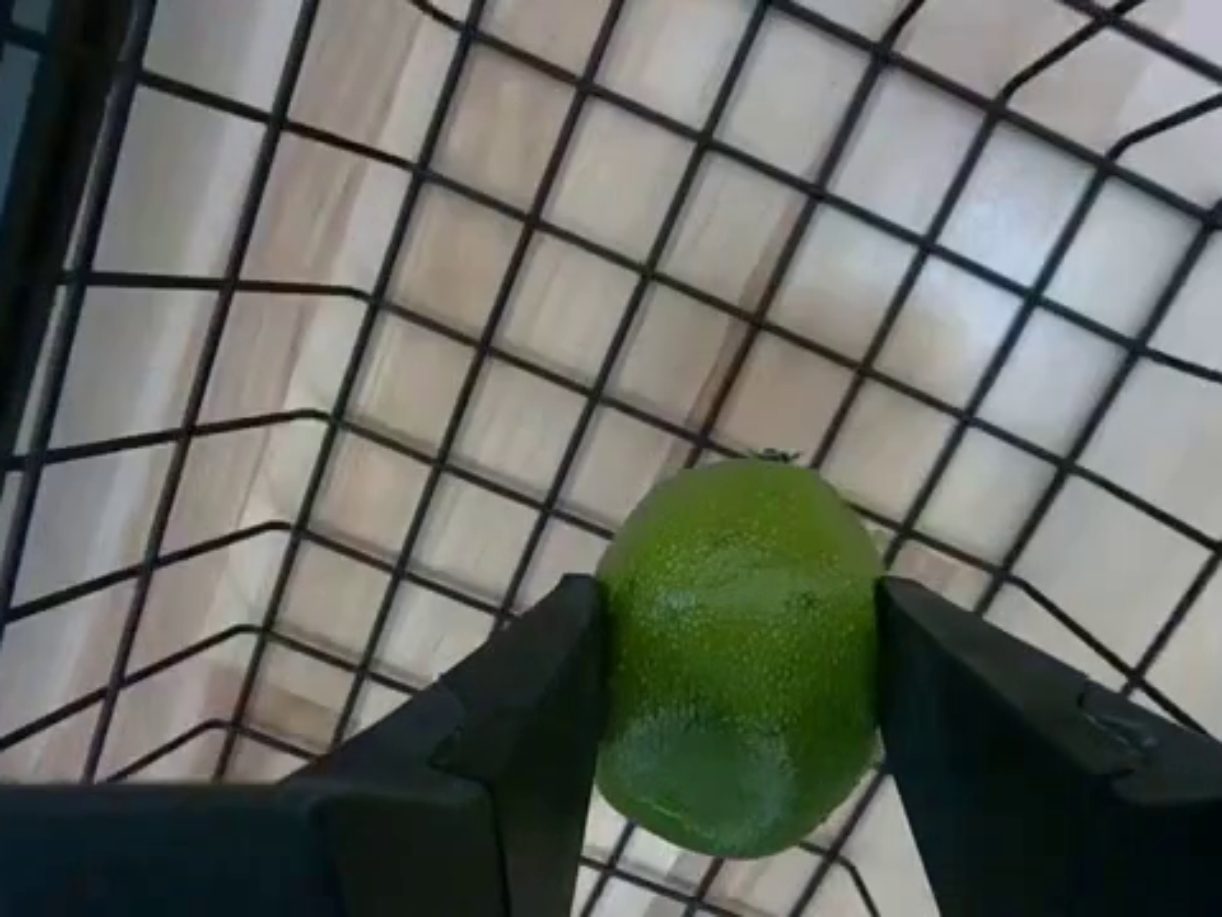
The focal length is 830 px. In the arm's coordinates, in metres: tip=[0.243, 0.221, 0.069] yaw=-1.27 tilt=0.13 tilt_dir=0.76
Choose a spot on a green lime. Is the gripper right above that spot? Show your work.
Green lime: at (739, 648)
Where the gripper would land: (740, 610)
Offset right in the image ≈ -0.001 m
Offset up in the image ≈ 0.001 m
Image right, in the arm's axes = (cos(yaw), sin(yaw)) = (cos(-1.27), sin(-1.27)) = (0.296, -0.955)
Image up, in the arm's axes = (-sin(yaw), cos(yaw)) = (0.955, 0.296)
Move = offset right × image right + offset up × image up = -0.001 × (0.296, -0.955) + 0.001 × (0.955, 0.296) = (0.001, 0.001) m
Target = tip + move = (0.243, 0.221) + (0.001, 0.001) = (0.244, 0.222) m
Distance to move = √(0.001² + 0.001²) = 0.001 m
Lined up (within 0.02 m)? 0.001 < 0.02, so yes
